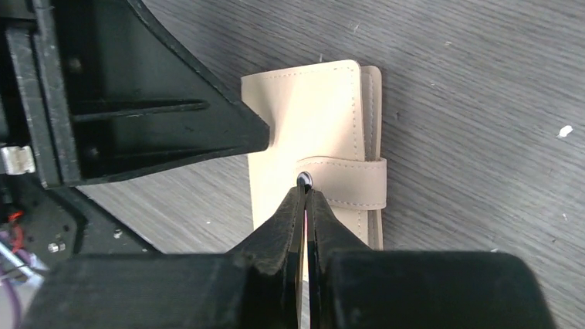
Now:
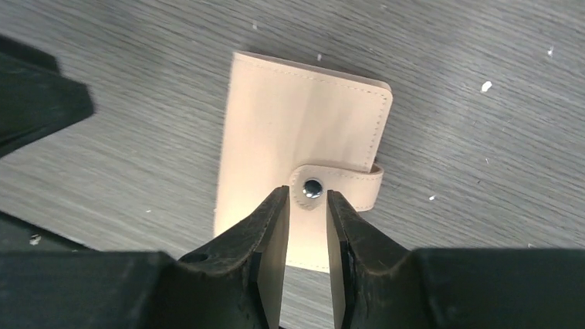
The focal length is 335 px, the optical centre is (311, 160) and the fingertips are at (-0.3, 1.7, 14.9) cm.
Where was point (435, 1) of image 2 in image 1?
[508, 39]
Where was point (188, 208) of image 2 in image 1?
[242, 225]
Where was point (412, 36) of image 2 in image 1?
[478, 73]
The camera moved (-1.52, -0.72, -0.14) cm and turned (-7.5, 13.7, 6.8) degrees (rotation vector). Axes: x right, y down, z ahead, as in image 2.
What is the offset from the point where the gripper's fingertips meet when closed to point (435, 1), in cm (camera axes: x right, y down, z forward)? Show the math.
Match in image 1: (508, 39)
Lens distortion: small
Corrected for the turn = (508, 39) rotated by (7.5, -13.7, -6.8) degrees = (403, -16)
Parallax in x = 403 - 435 = -32 px
Pixels from centre = 403 - 311 = 92 px
Depth = (focal length * move right - pixels from centre * move ahead) / parallax = (335 * (-1.52) - 92 * (-0.14)) / (-32) = (-509.2 - (-12.88)) / (-32) = -496.32 / (-32) = 15.5 cm
Right of the camera = (x - centre x) * depth / focal length = (435 - 311) * 15.5 / 335 = 5.7 cm
Down from the camera = (y - centre y) * depth / focal length = (1 - 160) * 15.5 / 335 = -7.4 cm
From the fingertips = (right, down, depth) - fingertips = (5.7, -7.4, 15.5) - (-0.3, 1.7, 14.9) = (6.0, -9.1, 0.6) cm
Is that point where the fingertips would close? no
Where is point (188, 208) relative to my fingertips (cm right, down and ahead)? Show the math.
Match in image 1: (242, 225)
Lens distortion: small
Corrected for the turn = (242, 225) rotated by (7.5, -13.7, -6.8) degrees = (161, 197)
Parallax in x = 161 - 188 = -27 px
Pixels from centre = 161 - 311 = -150 px
Depth = (focal length * move right - pixels from centre * move ahead) / parallax = (335 * (-1.52) - (-150) * (-0.14)) / (-27) = (-509.2 - 21) / (-27) = -530.2 / (-27) = 19.6 cm
Right of the camera = (x - centre x) * depth / focal length = (188 - 311) * 19.6 / 335 = -7.2 cm
Down from the camera = (y - centre y) * depth / focal length = (208 - 160) * 19.6 / 335 = 2.8 cm
From the fingertips = (right, down, depth) - fingertips = (-7.2, 2.8, 19.6) - (-0.3, 1.7, 14.9) = (-6.9, 1.1, 4.7) cm
Is that point where the fingertips would close? no
